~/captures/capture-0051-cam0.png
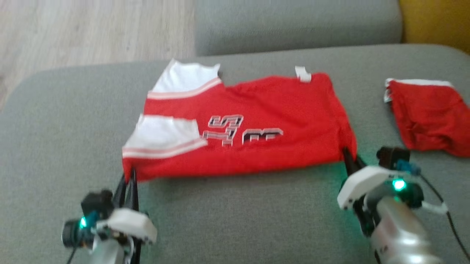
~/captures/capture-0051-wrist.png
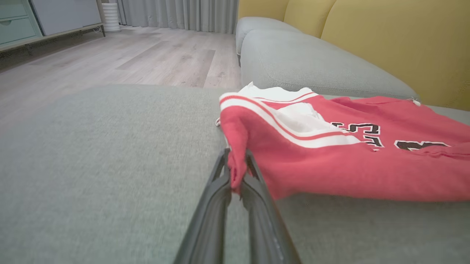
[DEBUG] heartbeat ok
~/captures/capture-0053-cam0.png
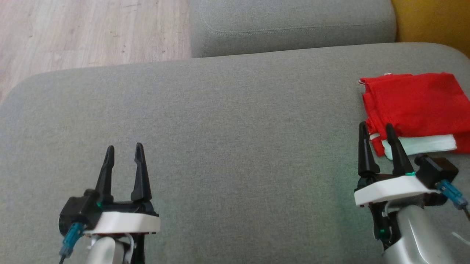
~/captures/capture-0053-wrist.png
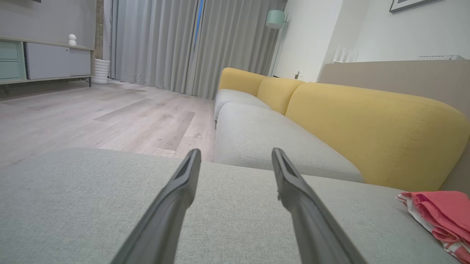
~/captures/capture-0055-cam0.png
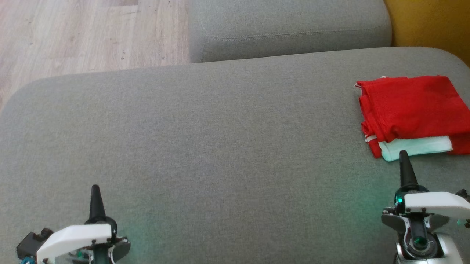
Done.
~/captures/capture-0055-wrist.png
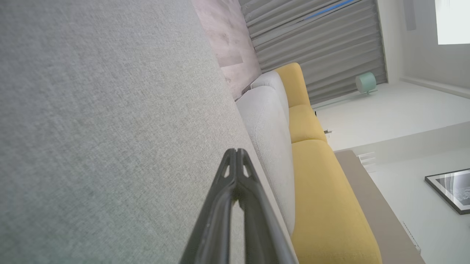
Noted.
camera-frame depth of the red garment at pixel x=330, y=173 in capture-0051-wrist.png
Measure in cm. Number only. 12.9
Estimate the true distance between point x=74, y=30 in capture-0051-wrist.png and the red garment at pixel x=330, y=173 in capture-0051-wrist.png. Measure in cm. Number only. 262.7
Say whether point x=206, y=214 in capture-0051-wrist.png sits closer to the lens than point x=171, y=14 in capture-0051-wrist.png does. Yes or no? yes
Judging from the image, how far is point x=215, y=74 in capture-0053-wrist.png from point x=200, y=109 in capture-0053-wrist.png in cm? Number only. 125.1
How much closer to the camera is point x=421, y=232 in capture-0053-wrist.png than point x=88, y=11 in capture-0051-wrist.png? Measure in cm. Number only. 158.1
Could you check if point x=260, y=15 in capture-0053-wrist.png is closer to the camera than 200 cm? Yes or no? no
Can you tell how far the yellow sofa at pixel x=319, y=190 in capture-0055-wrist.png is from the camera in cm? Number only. 104.9
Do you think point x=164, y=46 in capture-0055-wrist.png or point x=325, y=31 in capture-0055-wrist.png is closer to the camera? point x=164, y=46 in capture-0055-wrist.png
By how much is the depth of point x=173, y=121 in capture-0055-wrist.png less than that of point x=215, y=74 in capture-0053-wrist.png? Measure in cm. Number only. 330.3
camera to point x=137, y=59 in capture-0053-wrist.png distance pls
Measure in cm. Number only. 325.0
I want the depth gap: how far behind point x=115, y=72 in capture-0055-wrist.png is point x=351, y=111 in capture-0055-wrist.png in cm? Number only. 244.3
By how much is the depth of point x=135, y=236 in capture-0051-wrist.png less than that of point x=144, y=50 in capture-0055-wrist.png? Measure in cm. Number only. 4.3
